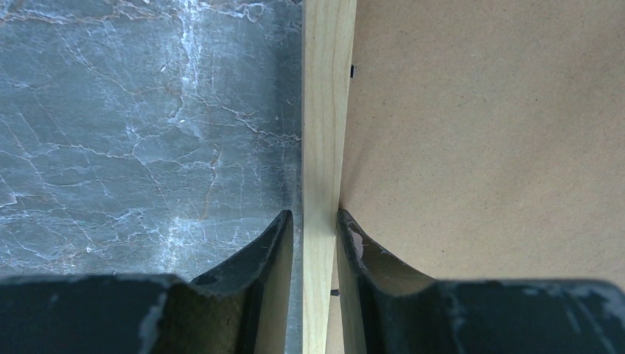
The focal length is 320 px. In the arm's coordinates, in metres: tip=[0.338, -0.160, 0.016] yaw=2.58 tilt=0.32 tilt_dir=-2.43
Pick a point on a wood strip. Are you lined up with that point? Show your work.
Wood strip: pixel (329, 14)
Where the gripper would land: (313, 214)
Offset right in the image ~ 0.006 m
Offset up in the image ~ 0.085 m
Image right, in the arm's axes = (cos(yaw), sin(yaw)) = (cos(2.58), sin(2.58)) = (-0.846, 0.533)
Image up, in the arm's axes = (-sin(yaw), cos(yaw)) = (-0.533, -0.846)
Move = offset right * image right + offset up * image up = 0.006 * (-0.846, 0.533) + 0.085 * (-0.533, -0.846) = (-0.050, -0.069) m
New position = tip + move = (0.338, -0.160) + (-0.050, -0.069) = (0.288, -0.229) m
Length of the move = sqrt((-0.050)**2 + (-0.069)**2) = 0.085 m
Lined up (within 0.02 m)? 0.085 >= 0.02, so no
